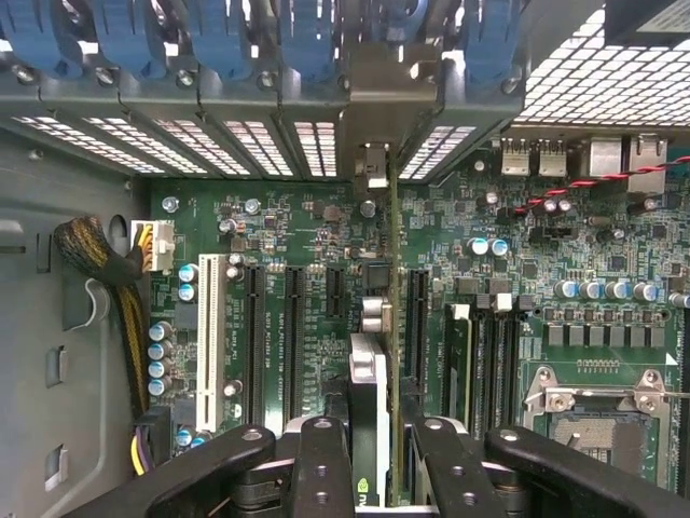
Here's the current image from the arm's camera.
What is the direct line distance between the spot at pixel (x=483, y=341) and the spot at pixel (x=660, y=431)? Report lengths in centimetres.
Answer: around 10.4 cm
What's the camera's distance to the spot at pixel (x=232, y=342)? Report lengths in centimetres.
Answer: around 21.5 cm
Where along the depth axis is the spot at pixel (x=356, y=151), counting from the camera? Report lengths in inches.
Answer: around 5.9 in
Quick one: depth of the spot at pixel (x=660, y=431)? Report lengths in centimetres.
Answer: around 21.7 cm
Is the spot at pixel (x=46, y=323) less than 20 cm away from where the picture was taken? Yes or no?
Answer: yes
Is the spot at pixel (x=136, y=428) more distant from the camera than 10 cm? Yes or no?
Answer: yes
